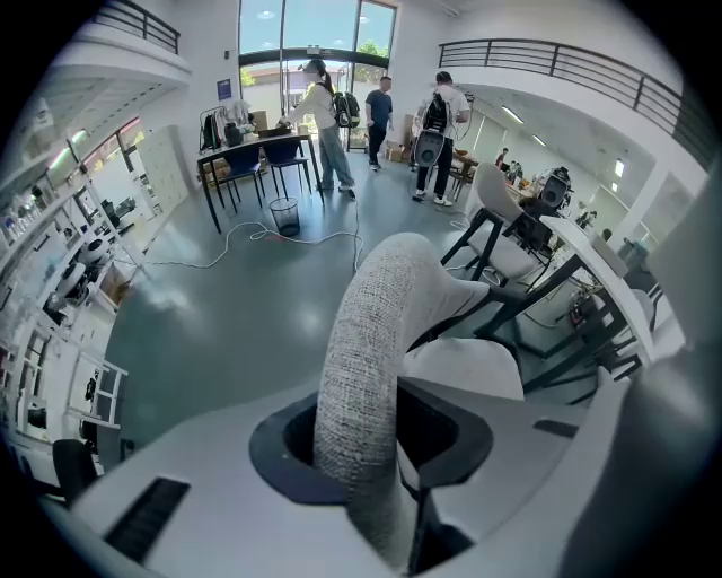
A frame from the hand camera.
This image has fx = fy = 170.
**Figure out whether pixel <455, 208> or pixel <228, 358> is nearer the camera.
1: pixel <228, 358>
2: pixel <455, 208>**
1

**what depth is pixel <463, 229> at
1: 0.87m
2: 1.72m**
2

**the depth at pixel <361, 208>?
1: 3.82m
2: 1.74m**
2

